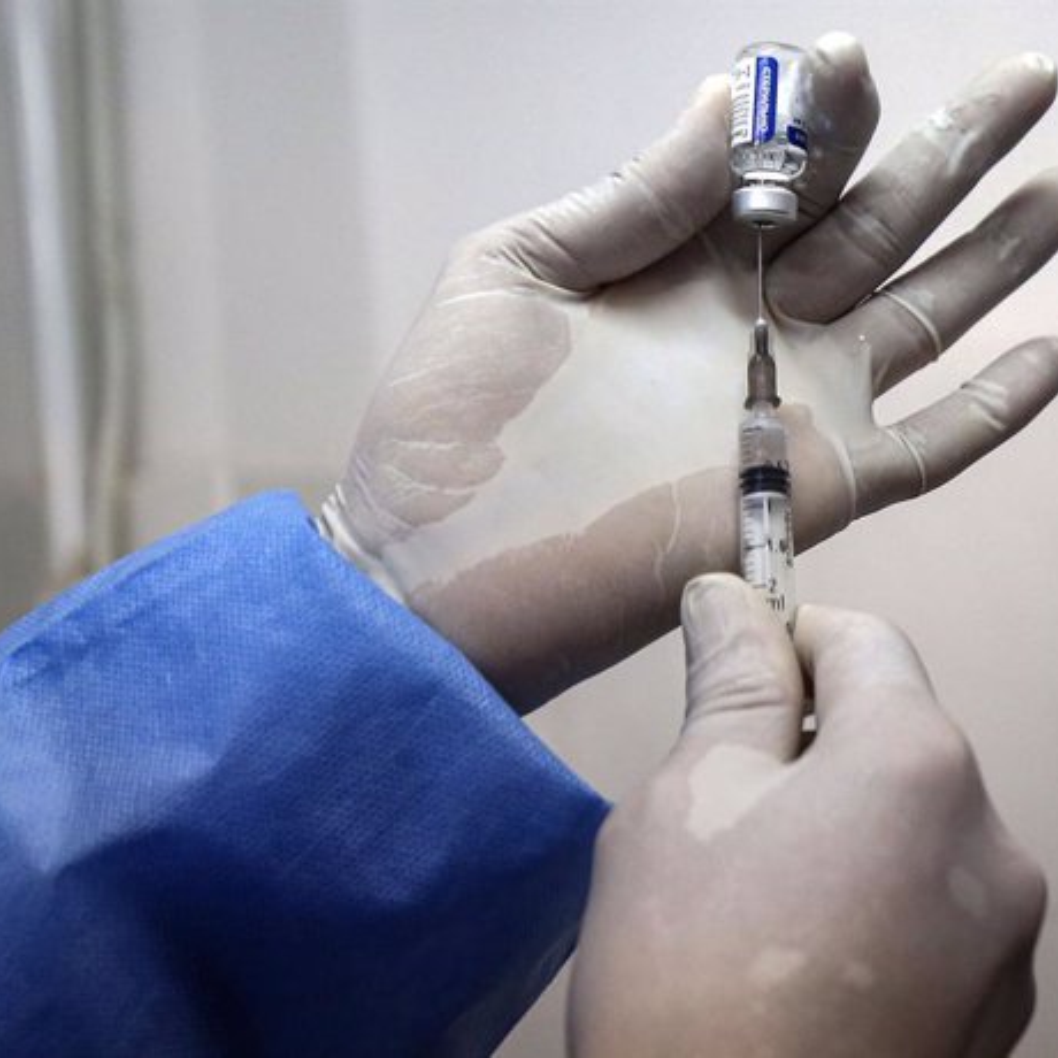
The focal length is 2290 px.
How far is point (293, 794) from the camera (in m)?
0.445
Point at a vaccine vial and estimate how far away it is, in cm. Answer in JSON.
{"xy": [767, 132], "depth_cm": 47.6}
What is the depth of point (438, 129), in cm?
66.1
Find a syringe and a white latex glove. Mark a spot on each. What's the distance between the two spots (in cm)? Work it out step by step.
Syringe: at (764, 481), depth ~ 47.3 cm
White latex glove: at (649, 373), depth ~ 50.8 cm
Difference across the image ~ 3.3 cm
Depth difference = 50.8 - 47.3 = 3.5 cm
Total distance = sqrt(difference across the image**2 + depth difference**2) = sqrt(3.3**2 + 3.5**2) = 4.8 cm
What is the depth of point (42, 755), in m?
0.445
